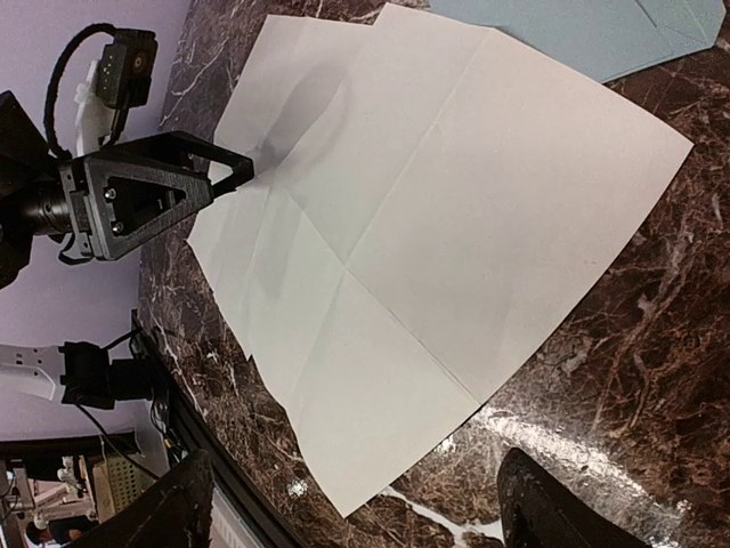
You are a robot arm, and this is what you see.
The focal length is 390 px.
- If the camera pans right, does the envelope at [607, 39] leave the frame later or earlier than whatever is at the centre right now?
= later
- Moving sideways, through which edge could the envelope leave the frame only after the longer trip: right or left?
= left
